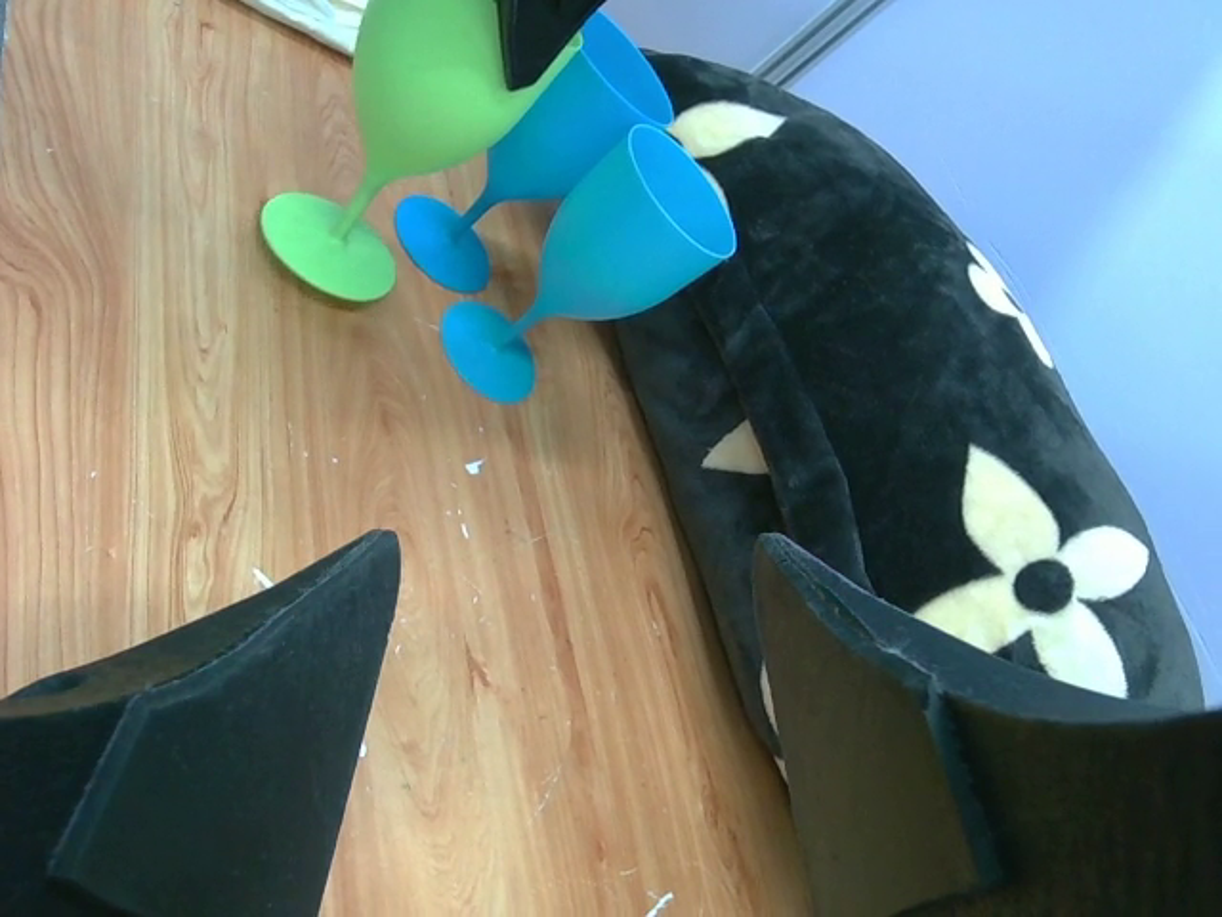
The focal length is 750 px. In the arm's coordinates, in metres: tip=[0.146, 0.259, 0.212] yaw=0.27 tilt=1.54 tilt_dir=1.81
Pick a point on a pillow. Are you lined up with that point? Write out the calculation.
Pillow: at (850, 392)
Where the gripper would land, going straight down: (184, 757)
Gap right in the image: about 0.244 m
Gap up in the image: about 0.223 m
Image right, in the arm's axes = (cos(yaw), sin(yaw)) = (cos(0.27), sin(0.27)) = (0.964, 0.267)
Image up, in the arm's axes = (-sin(yaw), cos(yaw)) = (-0.267, 0.964)
Move = gap right * image right + gap up * image up = 0.244 * (0.964, 0.267) + 0.223 * (-0.267, 0.964) = (0.176, 0.280) m
New position = tip + move = (0.146, 0.259) + (0.176, 0.280) = (0.322, 0.539) m
Length of the move = sqrt(0.176^2 + 0.280^2) = 0.331 m
Lined up (within 0.02 m)? 0.331 >= 0.02, so no
